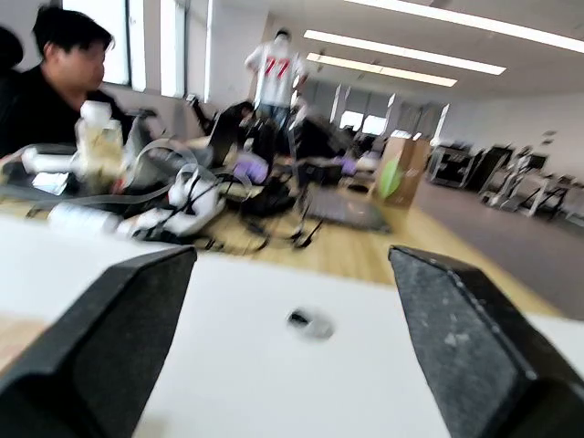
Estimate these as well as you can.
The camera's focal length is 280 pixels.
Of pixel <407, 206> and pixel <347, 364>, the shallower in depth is pixel <347, 364>.
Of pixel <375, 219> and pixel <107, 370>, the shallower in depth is pixel <107, 370>.
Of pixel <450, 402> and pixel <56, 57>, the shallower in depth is pixel <450, 402>.
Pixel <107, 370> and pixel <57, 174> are 28.2 inches apart.
